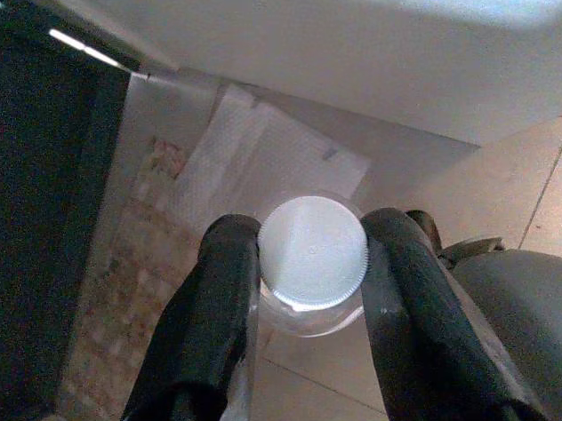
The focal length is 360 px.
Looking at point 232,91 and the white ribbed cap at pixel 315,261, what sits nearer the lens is the white ribbed cap at pixel 315,261.
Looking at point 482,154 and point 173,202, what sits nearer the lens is point 482,154.
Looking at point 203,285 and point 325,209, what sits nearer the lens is point 203,285.
